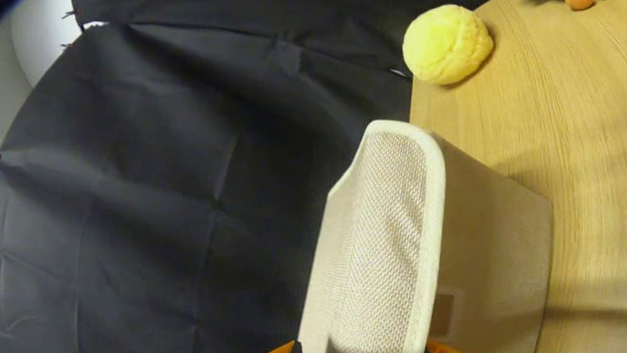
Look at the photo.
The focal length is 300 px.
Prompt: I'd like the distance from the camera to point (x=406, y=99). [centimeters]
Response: About 99.8 cm

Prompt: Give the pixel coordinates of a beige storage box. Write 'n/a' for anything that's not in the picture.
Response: (x=499, y=256)

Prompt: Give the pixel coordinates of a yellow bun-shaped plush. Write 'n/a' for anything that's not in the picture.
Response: (x=446, y=44)

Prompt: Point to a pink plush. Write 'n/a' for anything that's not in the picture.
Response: n/a

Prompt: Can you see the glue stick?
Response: No

